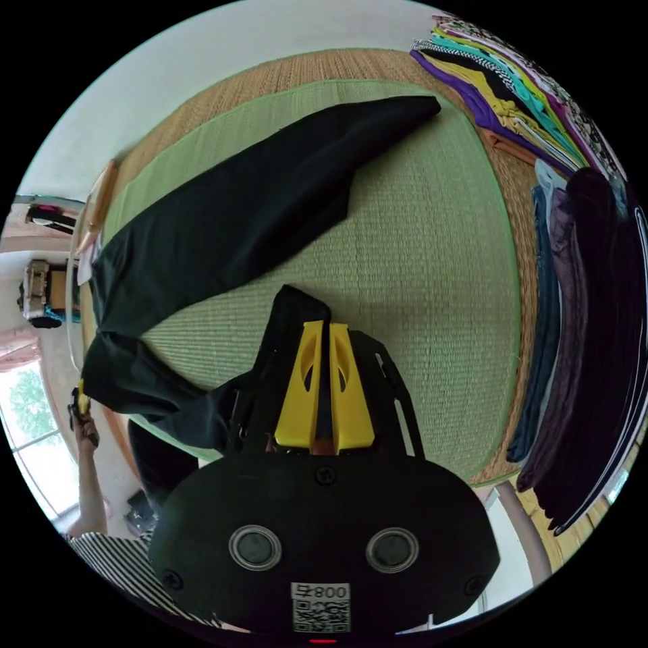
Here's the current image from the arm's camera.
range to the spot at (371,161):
23.5 centimetres
